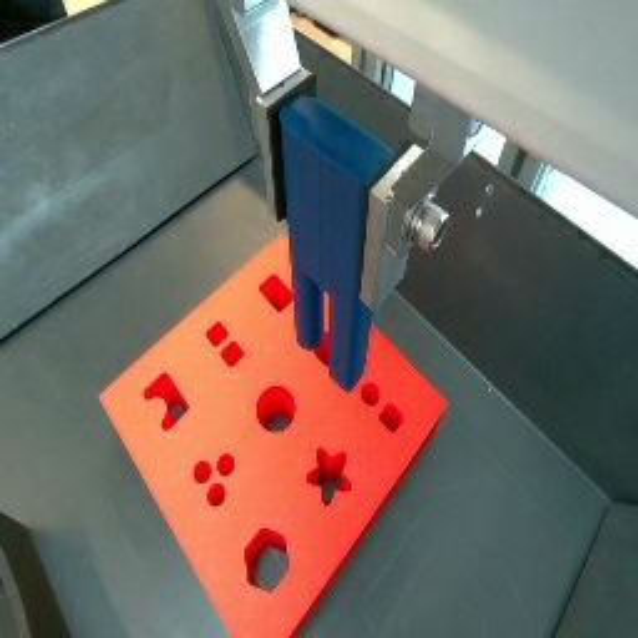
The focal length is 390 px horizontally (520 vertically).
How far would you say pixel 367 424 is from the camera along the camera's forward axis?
34.6 cm

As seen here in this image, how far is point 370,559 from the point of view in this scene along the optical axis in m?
0.343

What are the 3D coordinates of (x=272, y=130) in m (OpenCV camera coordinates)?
(-0.013, -0.048, 0.131)

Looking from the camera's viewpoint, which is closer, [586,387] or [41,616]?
[41,616]

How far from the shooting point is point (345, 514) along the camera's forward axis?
312 mm

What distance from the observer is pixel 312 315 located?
187mm

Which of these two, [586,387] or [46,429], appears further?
[46,429]

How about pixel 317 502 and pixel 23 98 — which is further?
pixel 23 98

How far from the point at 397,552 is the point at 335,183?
303 millimetres

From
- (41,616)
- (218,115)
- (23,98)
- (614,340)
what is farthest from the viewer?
(218,115)

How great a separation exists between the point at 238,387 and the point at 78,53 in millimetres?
378

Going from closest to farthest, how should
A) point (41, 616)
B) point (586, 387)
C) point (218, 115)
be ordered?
point (41, 616) → point (586, 387) → point (218, 115)

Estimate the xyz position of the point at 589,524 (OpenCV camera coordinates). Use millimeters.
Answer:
(259, 144, 359)

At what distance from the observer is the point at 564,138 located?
0.062 meters

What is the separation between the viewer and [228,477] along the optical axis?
0.324 meters

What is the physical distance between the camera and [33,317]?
451 millimetres

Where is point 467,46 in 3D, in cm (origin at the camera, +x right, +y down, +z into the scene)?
(2.7, -3.5, 6.7)

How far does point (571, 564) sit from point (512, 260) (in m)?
0.212

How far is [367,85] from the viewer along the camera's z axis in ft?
1.380

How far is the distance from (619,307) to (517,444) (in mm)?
137

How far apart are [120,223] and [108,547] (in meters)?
0.292

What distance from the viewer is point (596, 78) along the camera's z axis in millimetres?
56

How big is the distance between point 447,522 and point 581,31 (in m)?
0.359
